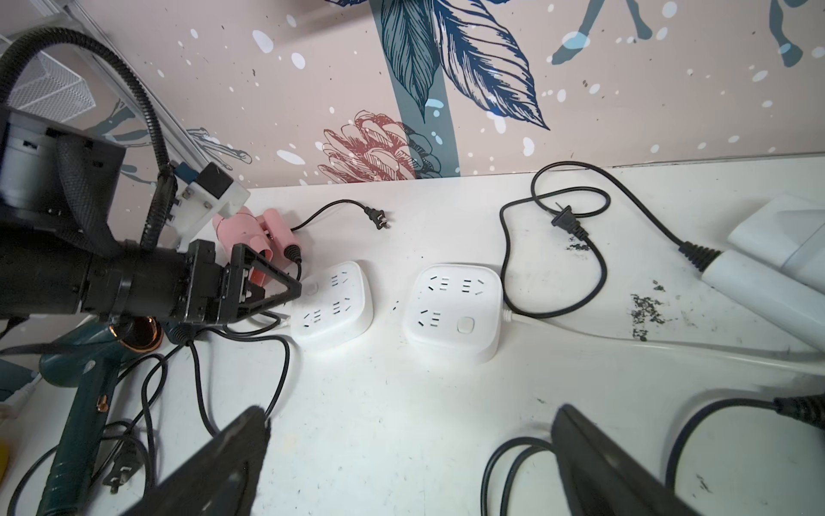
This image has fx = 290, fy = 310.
Which way across the photo must the white power strip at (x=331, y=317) be dragged so that it reaches the black plug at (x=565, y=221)? Answer right or left. Format: JSON
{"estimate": "right"}
Moving the black plug toward the white power strip: up or down, as seen in the picture? Format: JSON
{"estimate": "down"}
